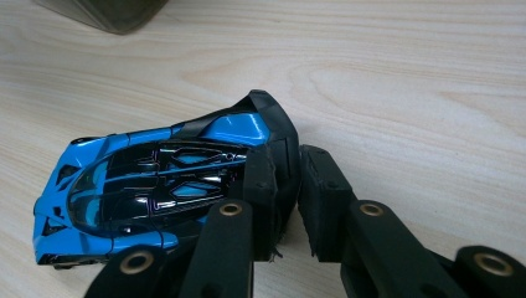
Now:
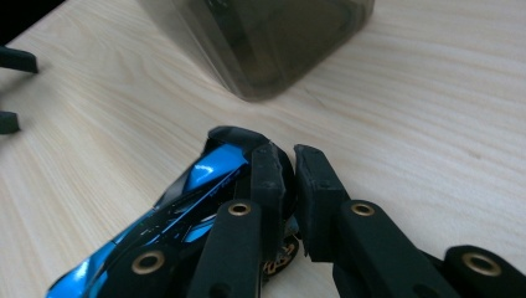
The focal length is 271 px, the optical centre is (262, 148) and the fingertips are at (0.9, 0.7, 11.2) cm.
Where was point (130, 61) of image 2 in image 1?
[8, 33]
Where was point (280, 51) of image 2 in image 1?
out of view
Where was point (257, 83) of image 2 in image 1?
[128, 18]
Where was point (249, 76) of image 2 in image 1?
[121, 15]
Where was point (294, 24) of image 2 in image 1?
out of view
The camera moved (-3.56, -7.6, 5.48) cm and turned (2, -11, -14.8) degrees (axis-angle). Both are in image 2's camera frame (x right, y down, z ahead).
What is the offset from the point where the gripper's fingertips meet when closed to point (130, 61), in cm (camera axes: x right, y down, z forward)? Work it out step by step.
In image 1: (8, 33)
Lens distortion: small
Without the rotation = (8, 33) rotated by (-2, 11, 14.8) degrees = (124, 12)
Parallax in y = 12 - 61 = -49 px
Pixels from centre = 12 - 148 = -136 px
Depth = (focal length * move down - pixels from centre * move ahead) / parallax = (271 * (-7.6) - (-136) * 5.48) / (-49) = (-2059.6 - (-745.28)) / (-49) = -1314.32 / (-49) = 26.8 cm
Right of the camera ~ -13.2 cm
Down from the camera ~ -8.8 cm
Offset = (right, down, depth) - fingertips = (-13.2, -8.8, 26.8) - (0.9, 0.7, 11.2) = (-14.1, -9.5, 15.6) cm
If I closed now, would that point be between the fingertips? no
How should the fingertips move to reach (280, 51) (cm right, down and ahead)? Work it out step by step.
In image 1: out of view, so can't triangulate
Depth by eye ~ 15.9 cm
Right of the camera = (x - centre x) * depth / focal length = (280 - 262) * 15.9 / 271 = 1.1 cm
Down from the camera = (y - centre y) * depth / focal length = (51 - 148) * 15.9 / 271 = -5.7 cm
Offset = (right, down, depth) - fingertips = (1.1, -5.7, 15.9) - (0.9, 0.7, 11.2) = (0.2, -6.4, 4.7) cm
If I closed now, would that point be between the fingertips? no
